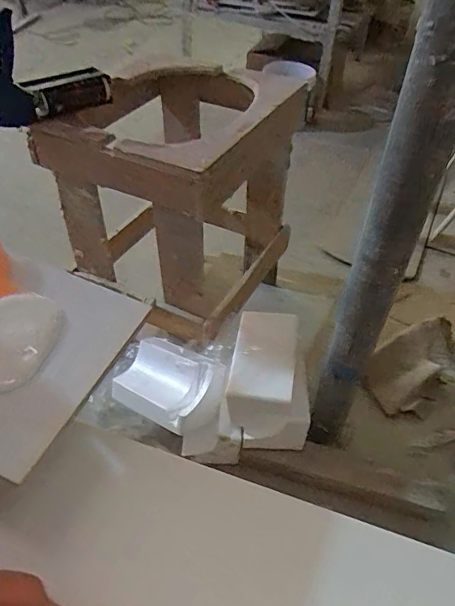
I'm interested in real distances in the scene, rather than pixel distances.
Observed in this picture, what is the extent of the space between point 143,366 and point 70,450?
77.2 cm

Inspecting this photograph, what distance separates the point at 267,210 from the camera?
4.511 feet

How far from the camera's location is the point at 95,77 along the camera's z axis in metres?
0.97

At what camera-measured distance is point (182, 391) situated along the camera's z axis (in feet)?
3.58

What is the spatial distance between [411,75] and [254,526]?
55.9 cm

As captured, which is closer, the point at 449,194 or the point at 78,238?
the point at 78,238

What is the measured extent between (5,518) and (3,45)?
2.838ft

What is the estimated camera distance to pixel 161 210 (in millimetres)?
956

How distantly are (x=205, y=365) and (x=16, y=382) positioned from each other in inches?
31.30

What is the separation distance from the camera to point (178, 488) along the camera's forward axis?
1.219 ft

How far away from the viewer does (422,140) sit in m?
0.64

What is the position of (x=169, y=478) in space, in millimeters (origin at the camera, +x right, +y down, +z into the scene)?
(-46, 141, 373)

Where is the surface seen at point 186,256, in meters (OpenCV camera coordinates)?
(-0.090, -0.102, 1.021)

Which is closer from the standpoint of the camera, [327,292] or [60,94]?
[60,94]

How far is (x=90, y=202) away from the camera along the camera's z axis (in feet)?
3.43

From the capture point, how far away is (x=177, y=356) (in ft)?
3.68

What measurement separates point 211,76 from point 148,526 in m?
1.11

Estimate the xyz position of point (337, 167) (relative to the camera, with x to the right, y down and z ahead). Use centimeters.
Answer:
(48.3, -59.3, 205.0)

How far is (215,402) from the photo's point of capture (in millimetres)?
1076

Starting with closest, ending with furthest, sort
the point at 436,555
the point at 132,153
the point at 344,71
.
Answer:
1. the point at 436,555
2. the point at 132,153
3. the point at 344,71

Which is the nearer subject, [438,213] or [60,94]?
[60,94]

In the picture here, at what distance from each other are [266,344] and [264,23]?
1.53m

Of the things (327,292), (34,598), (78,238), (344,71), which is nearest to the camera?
(34,598)
